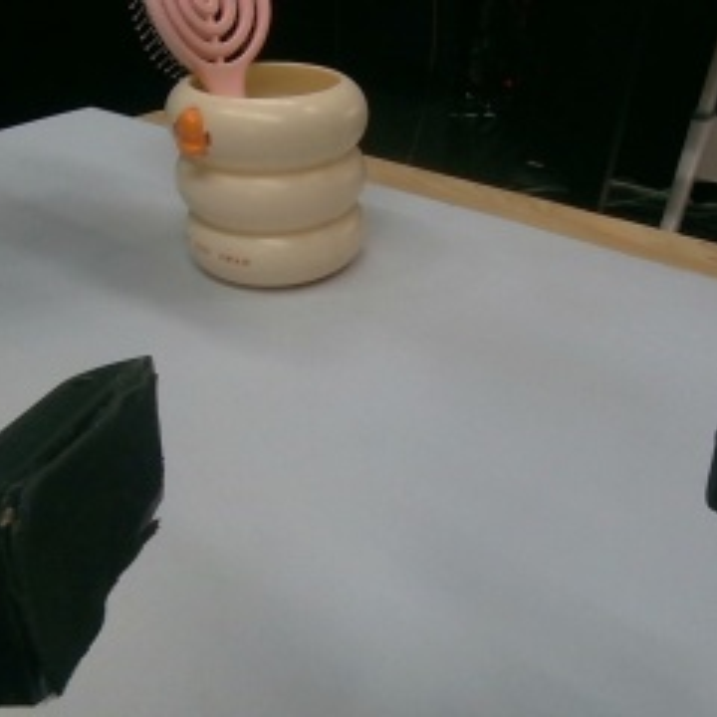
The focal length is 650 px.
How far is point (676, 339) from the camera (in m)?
0.322
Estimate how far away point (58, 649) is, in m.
0.065
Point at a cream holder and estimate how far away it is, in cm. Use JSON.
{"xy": [270, 168], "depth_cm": 31.1}
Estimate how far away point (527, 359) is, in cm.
30.5
